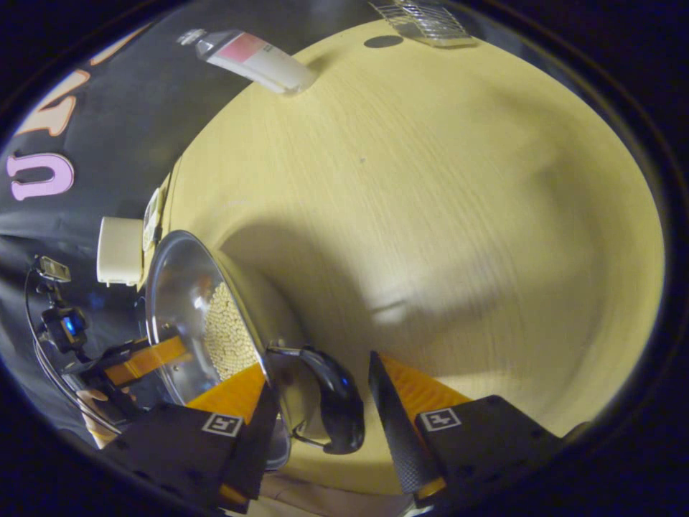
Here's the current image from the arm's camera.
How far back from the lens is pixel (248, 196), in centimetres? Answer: ~23.6cm.
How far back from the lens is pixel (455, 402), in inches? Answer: ~2.8in.
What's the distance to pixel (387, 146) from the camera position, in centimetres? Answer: ~15.8cm.
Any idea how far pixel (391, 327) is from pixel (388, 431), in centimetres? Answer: ~8.1cm.
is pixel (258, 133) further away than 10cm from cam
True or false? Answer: True.
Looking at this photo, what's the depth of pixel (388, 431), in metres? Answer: ~0.079m.
